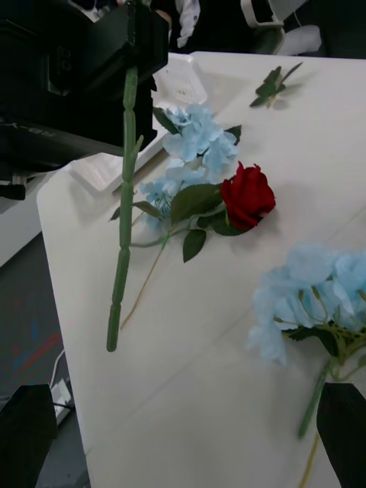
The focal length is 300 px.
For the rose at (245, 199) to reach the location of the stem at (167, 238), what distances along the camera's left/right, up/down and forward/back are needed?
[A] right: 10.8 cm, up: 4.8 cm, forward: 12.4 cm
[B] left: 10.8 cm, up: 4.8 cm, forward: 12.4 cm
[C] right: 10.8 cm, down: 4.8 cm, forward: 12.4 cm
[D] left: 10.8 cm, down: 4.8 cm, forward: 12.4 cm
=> [D]
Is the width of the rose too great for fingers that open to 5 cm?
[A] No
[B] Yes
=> [B]
